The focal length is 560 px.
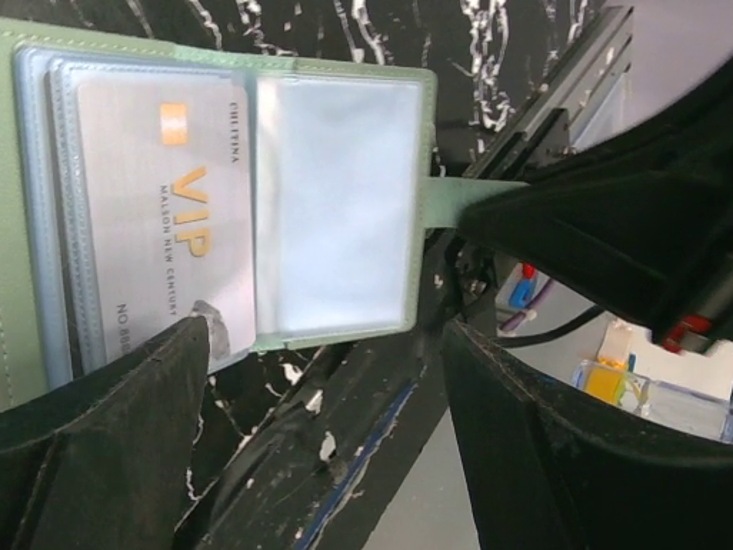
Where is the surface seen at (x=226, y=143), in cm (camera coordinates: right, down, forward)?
(-4.2, -4.0, 16.6)

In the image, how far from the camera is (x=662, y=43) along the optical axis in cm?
55.7

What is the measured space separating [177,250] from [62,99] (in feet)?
0.166

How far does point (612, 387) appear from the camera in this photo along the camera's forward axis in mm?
701

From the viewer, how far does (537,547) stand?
0.276ft

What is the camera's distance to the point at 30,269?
0.135m

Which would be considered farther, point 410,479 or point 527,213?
point 410,479

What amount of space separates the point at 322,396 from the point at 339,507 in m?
0.066

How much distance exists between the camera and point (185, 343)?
4.77 inches

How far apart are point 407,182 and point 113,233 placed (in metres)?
0.110

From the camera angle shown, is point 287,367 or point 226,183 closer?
point 226,183

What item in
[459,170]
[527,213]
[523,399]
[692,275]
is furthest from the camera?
[459,170]

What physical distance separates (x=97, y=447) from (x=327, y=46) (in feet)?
0.593

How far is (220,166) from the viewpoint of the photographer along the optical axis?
16.5 cm

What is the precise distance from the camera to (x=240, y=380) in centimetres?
21.2

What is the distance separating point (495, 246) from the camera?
0.772ft

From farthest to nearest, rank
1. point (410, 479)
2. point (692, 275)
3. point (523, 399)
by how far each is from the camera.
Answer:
point (410, 479) > point (692, 275) > point (523, 399)

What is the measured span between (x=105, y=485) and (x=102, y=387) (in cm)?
1.8

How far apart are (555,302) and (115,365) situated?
493 millimetres

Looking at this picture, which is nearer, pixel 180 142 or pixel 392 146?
pixel 180 142

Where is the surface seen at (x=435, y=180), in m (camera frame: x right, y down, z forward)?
(0.028, -0.039, 0.230)

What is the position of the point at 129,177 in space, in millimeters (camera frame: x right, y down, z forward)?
(-62, -25, 142)

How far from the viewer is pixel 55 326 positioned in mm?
140
